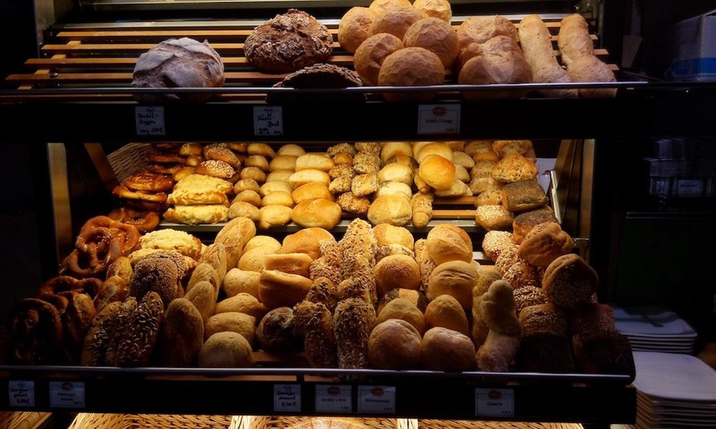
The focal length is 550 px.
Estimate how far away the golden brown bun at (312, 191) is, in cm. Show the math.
Edge pixels: (291, 195), (330, 191)
True size ≈ 15.9 cm
Apparent size = sqrt((330 - 291)^2 + (195 - 191)^2) = 39 px
Depth = focal length * true size / apparent size = 550 * 15.9 / 39 = 224.2 cm
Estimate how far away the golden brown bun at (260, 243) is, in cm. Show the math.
Edge pixels: (245, 246), (281, 245)
True size ≈ 13.5 cm
Apparent size = sqrt((281 - 245)^2 + (246 - 245)^2) = 36 px
Depth = focal length * true size / apparent size = 550 * 13.5 / 36 = 206.2 cm
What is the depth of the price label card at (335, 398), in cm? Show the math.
Edge pixels: (315, 398), (351, 398)
True size ≈ 9.4 cm
Apparent size = 351 - 315 = 36 px
Depth = focal length * true size / apparent size = 550 * 9.4 / 36 = 143.6 cm
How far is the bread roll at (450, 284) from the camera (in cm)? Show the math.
Edge pixels: (427, 282), (476, 282)
True size ≈ 14.7 cm
Apparent size = 476 - 427 = 49 px
Depth = focal length * true size / apparent size = 550 * 14.7 / 49 = 165.0 cm
